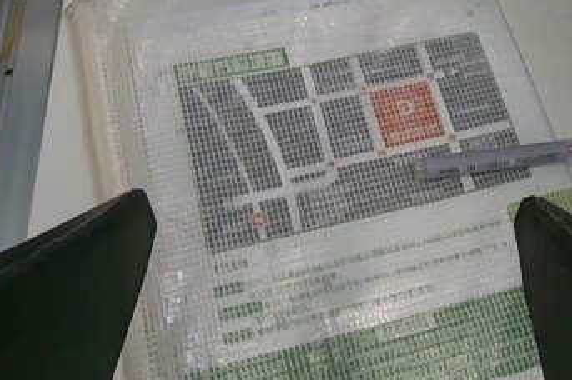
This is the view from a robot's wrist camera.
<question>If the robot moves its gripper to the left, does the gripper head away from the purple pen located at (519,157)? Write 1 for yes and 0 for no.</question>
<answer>1</answer>
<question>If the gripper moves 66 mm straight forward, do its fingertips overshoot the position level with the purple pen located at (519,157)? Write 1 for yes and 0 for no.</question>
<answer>0</answer>
